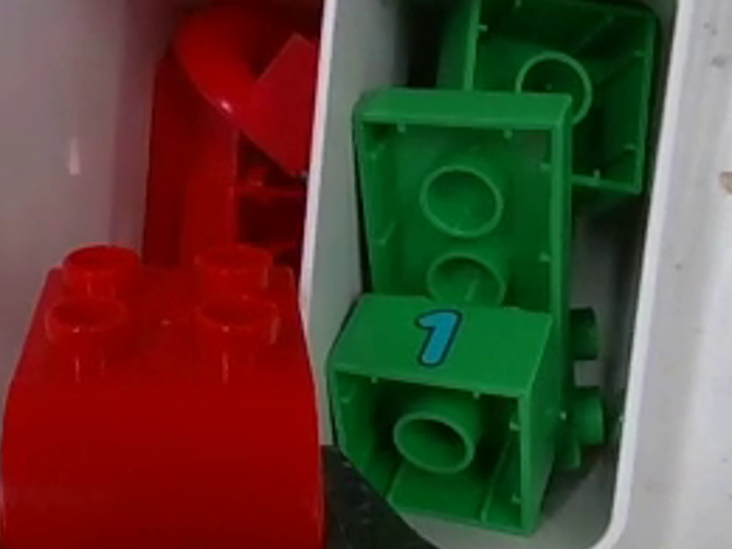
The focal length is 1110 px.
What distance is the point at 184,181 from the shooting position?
0.211 metres

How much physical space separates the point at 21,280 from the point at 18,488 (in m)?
0.073

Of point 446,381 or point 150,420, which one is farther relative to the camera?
point 446,381

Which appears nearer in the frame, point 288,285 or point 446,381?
point 288,285

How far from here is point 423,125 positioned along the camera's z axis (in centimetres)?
17.3

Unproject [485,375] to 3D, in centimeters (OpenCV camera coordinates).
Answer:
(1.7, 1.5, 16.8)

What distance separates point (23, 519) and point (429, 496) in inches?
3.64

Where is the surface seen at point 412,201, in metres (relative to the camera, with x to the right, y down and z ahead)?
(0.007, -0.012, 0.180)

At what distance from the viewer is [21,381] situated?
0.367 feet

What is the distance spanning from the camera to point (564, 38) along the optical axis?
193 mm

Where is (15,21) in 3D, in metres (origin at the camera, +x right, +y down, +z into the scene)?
(-0.053, -0.038, 0.163)

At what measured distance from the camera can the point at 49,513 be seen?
0.339ft

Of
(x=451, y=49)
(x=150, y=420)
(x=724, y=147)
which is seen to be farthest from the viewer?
(x=724, y=147)

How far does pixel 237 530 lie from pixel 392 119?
0.081 metres

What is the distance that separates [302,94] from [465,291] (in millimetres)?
43

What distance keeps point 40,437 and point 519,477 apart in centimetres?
9.3

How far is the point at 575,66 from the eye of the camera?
0.189m

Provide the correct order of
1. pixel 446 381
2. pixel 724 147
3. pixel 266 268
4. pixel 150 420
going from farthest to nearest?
pixel 724 147 > pixel 446 381 > pixel 266 268 > pixel 150 420

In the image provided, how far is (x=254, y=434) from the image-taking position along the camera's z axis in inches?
4.29

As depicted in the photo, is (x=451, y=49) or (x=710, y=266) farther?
(x=710, y=266)

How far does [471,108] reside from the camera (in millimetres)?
168

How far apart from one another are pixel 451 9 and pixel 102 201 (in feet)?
0.228

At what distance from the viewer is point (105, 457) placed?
0.346 ft
